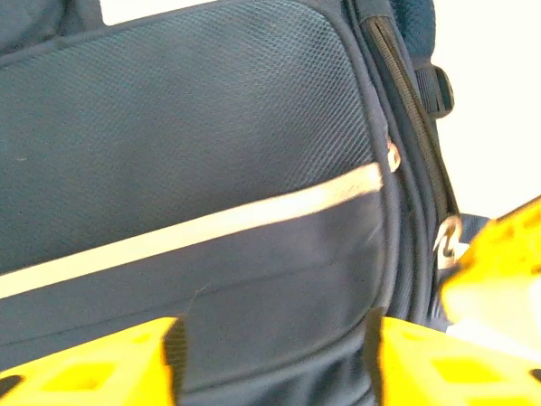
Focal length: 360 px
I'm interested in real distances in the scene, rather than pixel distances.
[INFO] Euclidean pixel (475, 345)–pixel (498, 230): 3.6 inches
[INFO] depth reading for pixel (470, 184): 11.5 inches
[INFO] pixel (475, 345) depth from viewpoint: 2.8 inches
